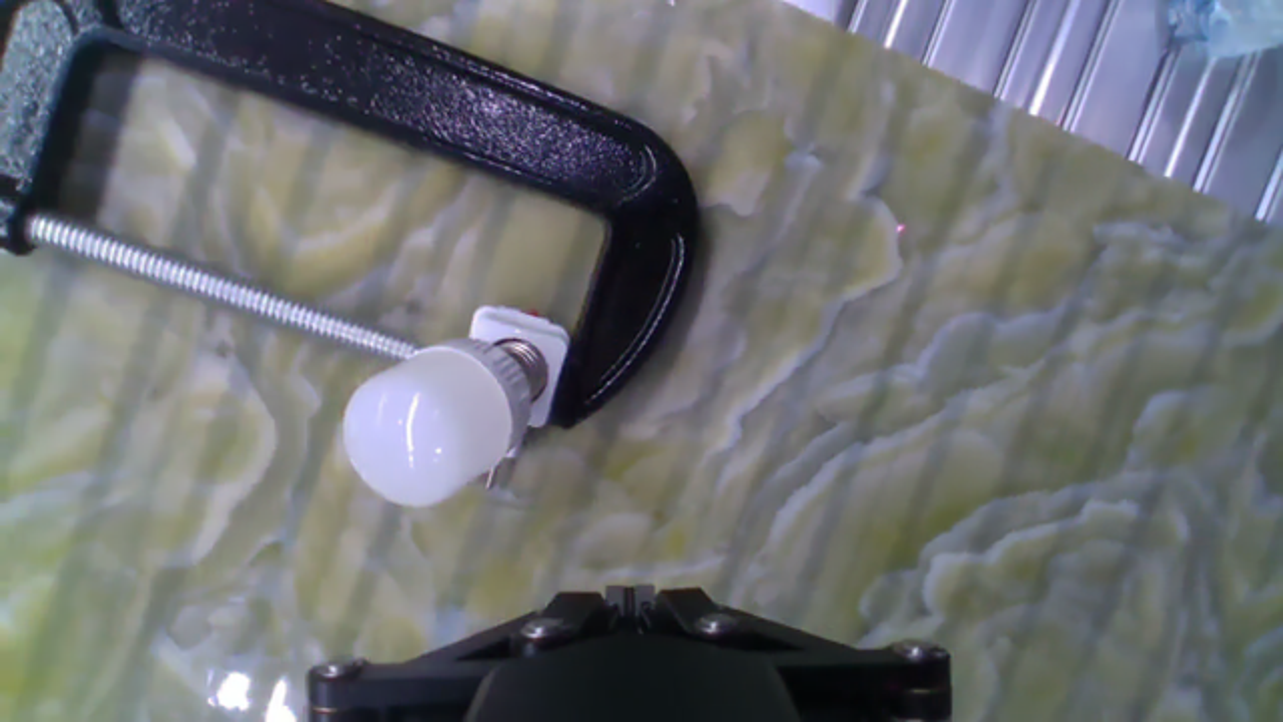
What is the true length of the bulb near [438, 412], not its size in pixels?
My estimate is 6.6 cm.
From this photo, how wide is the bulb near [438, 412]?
About 4.5 cm.
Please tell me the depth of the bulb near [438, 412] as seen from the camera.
About 29.5 cm.
